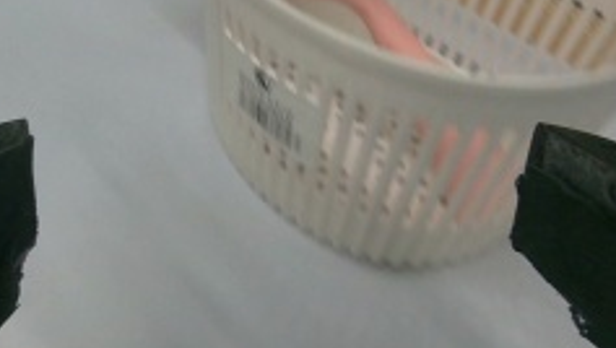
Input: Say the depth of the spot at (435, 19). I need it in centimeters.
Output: 25.9
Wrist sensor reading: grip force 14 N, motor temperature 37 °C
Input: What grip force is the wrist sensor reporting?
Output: The reported grip force is 14 N.
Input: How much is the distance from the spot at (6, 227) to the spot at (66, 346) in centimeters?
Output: 13.1
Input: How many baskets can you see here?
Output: There is one basket.
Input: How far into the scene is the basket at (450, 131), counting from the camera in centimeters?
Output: 16.5
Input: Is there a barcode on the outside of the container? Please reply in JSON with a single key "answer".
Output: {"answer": "yes"}
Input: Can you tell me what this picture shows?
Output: A slightly blurry view of a cream-coloured slotted plastic basket with a pinkish-orange item inside, standing on a pale surface between two dark gripper fingers.
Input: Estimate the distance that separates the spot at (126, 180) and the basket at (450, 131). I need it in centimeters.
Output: 13.6
